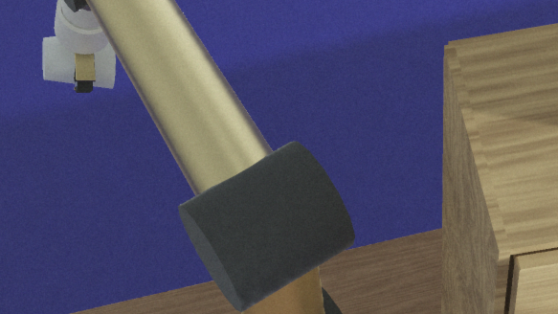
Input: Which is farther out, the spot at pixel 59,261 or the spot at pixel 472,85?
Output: the spot at pixel 59,261
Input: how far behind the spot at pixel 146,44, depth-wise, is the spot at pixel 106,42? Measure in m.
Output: approximately 0.32 metres
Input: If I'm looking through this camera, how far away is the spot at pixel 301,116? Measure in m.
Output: approximately 2.54 metres
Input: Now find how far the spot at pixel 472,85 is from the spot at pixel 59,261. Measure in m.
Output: approximately 1.67 metres
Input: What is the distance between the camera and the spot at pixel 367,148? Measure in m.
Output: approximately 2.47 metres
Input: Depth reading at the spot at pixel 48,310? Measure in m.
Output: approximately 2.33 metres
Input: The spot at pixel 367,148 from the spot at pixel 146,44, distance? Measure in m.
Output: approximately 1.42 metres
